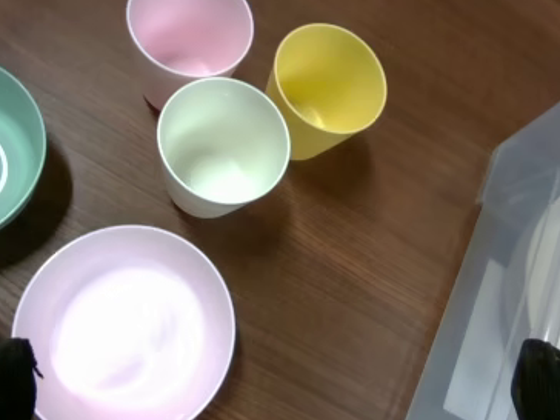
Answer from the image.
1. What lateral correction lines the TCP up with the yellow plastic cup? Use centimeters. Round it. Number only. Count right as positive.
+4
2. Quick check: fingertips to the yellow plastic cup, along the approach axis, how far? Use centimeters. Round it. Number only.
30
